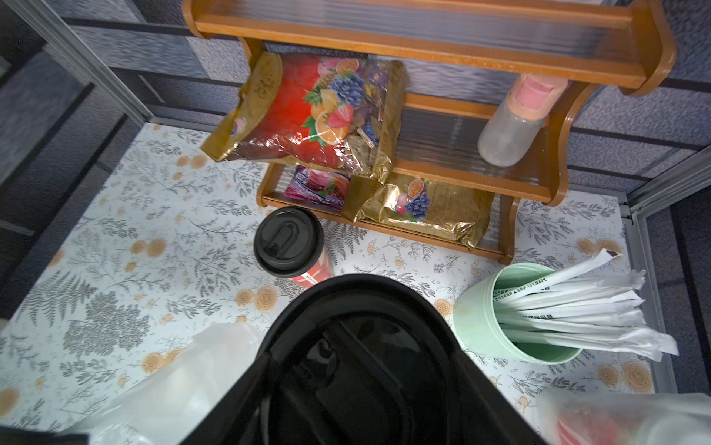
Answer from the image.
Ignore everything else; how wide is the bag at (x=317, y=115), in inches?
6.4 inches
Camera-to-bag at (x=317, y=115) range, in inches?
13.1 inches
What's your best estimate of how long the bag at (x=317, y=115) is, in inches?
9.2 inches
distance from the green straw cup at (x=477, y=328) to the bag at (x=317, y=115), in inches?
13.5 inches
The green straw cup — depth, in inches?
13.2 inches
